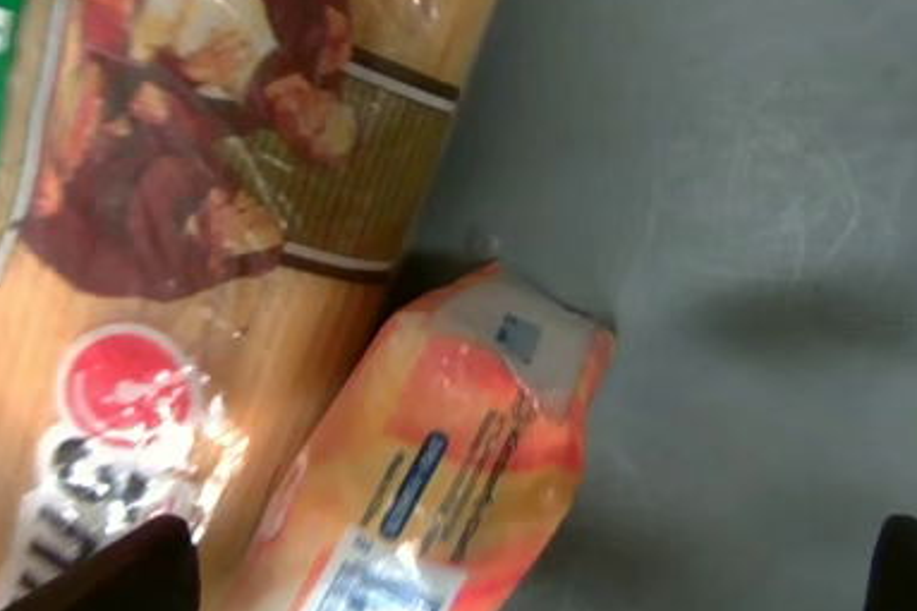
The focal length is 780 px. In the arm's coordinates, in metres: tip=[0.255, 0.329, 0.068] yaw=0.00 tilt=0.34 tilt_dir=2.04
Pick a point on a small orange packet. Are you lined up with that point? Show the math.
Small orange packet: at (424, 497)
Where the gripper would land: (517, 549)
Offset right in the picture ≈ -0.012 m
Offset up in the picture ≈ 0.008 m
Picture right, in the arm's axes = (cos(yaw), sin(yaw)) = (cos(0.00), sin(0.00)) = (1.000, 0.000)
Picture up, in the arm's axes = (-sin(yaw), cos(yaw)) = (0.000, 1.000)
Move = offset right × picture right + offset up × picture up = -0.012 × (1.000, 0.000) + 0.008 × (0.000, 1.000) = (-0.012, 0.008) m
New position = tip + move = (0.255, 0.329) + (-0.012, 0.008) = (0.243, 0.337) m
Distance to move = √((-0.012)² + 0.008²) = 0.014 m
Lined up (within 0.02 m)? 0.014 < 0.02, so yes
